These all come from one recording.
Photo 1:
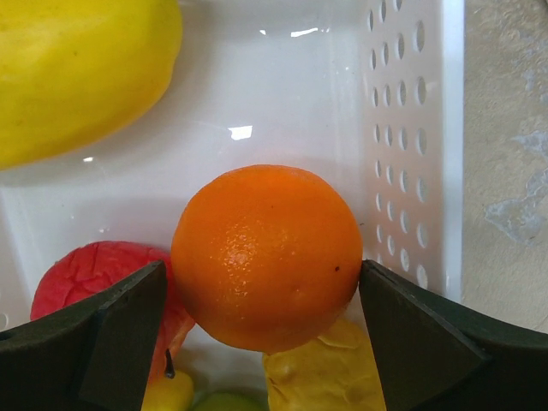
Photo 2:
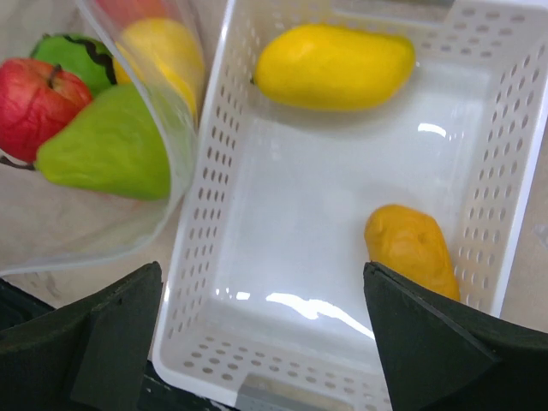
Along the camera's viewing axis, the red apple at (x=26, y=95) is 0.229 m out.
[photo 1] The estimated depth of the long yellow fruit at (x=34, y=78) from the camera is 0.127 m.
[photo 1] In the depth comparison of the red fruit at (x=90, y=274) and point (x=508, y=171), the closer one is the red fruit at (x=90, y=274).
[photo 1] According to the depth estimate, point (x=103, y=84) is 0.134 m from the camera.
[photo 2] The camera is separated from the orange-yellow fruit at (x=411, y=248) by 0.253 m.
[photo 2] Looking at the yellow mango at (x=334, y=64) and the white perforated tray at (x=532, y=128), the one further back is the yellow mango.
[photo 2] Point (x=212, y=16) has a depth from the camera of 0.343 m.
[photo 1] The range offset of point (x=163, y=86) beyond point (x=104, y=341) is 0.054 m.
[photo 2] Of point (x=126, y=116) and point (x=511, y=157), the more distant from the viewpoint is point (x=511, y=157).
